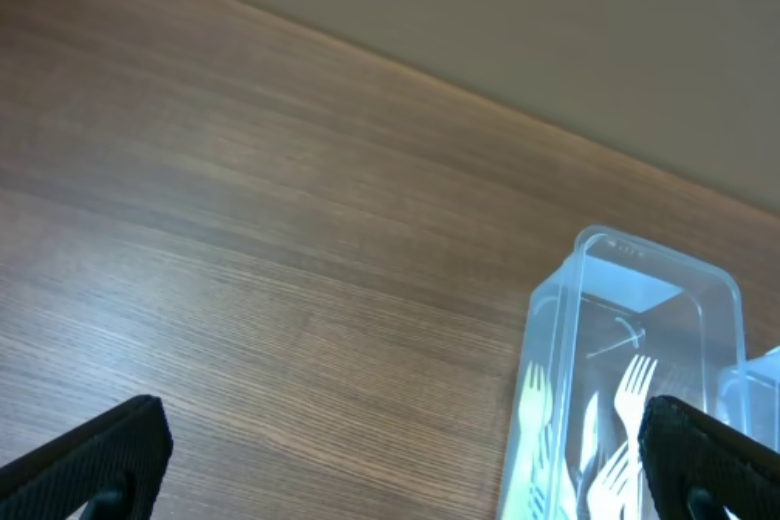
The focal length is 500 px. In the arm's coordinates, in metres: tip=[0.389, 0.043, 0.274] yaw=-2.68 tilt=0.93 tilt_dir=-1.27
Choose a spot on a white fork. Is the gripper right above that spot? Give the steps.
White fork: at (633, 387)
Going straight down, the gripper lands at: (318, 467)
Gap right in the picture ≈ 0.257 m
Gap up in the picture ≈ 0.066 m
Picture right, in the arm's axes = (cos(yaw), sin(yaw)) = (cos(-2.68), sin(-2.68)) = (-0.895, -0.445)
Picture up, in the arm's axes = (-sin(yaw), cos(yaw)) = (0.445, -0.895)
Move = gap right × picture right + gap up × picture up = 0.257 × (-0.895, -0.445) + 0.066 × (0.445, -0.895) = (-0.201, -0.173) m
Goal = tip + move = (0.389, 0.043) + (-0.201, -0.173) = (0.188, -0.130) m
Distance to move = √((-0.201)² + (-0.173)²) = 0.265 m
Lined up (within 0.02 m)? 0.265 ≥ 0.02, so no
